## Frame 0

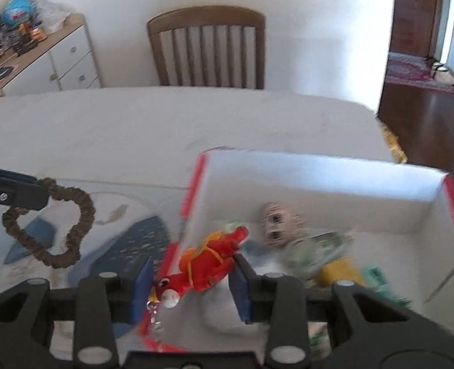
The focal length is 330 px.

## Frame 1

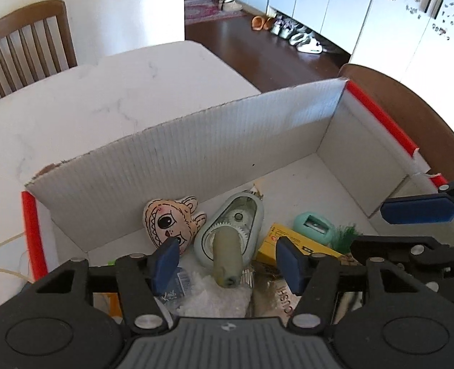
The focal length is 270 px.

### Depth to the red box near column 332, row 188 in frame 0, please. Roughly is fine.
14 inches.

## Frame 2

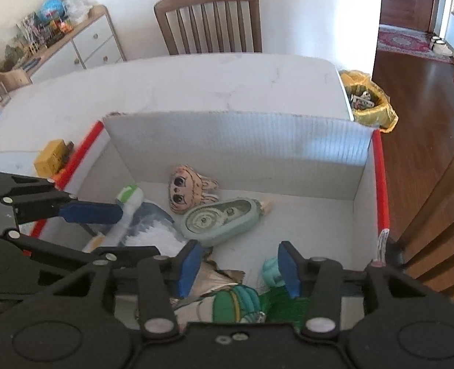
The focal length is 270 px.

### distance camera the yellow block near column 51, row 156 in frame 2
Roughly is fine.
15 inches.

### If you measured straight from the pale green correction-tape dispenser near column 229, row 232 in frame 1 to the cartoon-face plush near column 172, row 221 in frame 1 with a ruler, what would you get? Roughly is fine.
2 inches.

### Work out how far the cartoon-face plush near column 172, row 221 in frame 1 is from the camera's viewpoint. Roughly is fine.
8 inches.

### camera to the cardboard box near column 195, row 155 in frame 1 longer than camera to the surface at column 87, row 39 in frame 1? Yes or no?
No.

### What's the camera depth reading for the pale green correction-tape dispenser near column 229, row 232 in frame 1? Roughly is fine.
8 inches.

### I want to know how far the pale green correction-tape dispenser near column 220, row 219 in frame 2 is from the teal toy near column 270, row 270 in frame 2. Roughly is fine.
3 inches.

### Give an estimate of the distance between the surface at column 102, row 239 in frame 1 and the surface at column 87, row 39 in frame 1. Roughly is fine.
42 inches.

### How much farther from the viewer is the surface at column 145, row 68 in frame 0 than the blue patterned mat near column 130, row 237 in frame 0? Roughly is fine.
38 inches.

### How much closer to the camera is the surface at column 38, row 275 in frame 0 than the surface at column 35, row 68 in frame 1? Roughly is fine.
17 inches.

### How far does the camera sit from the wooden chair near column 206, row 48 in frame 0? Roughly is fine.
48 inches.

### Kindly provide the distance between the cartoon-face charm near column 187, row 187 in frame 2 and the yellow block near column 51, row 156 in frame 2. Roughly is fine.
10 inches.

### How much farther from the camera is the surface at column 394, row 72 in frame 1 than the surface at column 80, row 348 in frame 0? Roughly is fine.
53 inches.

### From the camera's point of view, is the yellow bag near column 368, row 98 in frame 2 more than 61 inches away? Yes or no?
No.

